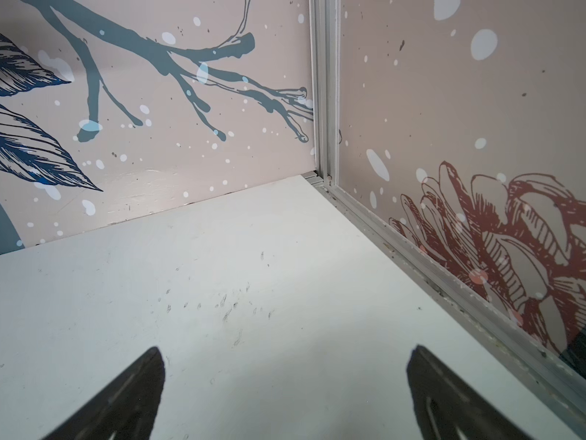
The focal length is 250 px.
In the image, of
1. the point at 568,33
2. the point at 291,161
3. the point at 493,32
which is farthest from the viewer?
the point at 291,161

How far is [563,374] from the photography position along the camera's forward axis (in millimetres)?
220

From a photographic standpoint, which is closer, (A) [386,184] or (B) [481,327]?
(B) [481,327]

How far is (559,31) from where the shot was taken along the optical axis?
0.647 feet

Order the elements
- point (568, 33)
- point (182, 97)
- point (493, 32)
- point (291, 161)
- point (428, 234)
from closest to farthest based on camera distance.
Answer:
point (568, 33) → point (493, 32) → point (428, 234) → point (182, 97) → point (291, 161)

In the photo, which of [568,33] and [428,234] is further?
[428,234]

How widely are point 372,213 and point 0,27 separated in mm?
598

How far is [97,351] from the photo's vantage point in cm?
22.4

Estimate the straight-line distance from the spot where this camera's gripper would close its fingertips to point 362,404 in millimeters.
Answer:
133

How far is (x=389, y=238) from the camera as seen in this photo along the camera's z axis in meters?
0.374

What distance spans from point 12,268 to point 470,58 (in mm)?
613

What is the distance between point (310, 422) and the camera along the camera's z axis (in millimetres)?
179

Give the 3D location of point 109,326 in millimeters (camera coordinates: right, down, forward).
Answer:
(-189, 102, 244)

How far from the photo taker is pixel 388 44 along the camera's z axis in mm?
351

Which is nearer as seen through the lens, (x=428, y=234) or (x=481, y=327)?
(x=481, y=327)

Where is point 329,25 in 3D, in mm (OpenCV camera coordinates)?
(59, -305, 416)

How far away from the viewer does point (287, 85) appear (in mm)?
466

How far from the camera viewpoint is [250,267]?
308mm

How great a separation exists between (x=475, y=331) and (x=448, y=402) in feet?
0.734

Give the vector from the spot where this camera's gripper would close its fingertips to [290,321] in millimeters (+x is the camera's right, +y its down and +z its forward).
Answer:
(2, 43, 149)

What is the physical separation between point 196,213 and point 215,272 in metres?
0.155

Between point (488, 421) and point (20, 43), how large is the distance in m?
0.557

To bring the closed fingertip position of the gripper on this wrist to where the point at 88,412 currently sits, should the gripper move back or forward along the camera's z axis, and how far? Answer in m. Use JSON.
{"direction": "back", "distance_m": 0.032}

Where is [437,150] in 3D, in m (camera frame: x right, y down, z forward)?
(0.183, -0.082, 0.322)

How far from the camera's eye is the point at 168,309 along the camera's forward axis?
0.852ft

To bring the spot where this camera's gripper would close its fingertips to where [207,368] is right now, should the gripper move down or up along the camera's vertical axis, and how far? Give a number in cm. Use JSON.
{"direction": "down", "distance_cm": 7.0}

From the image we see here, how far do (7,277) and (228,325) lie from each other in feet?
1.062
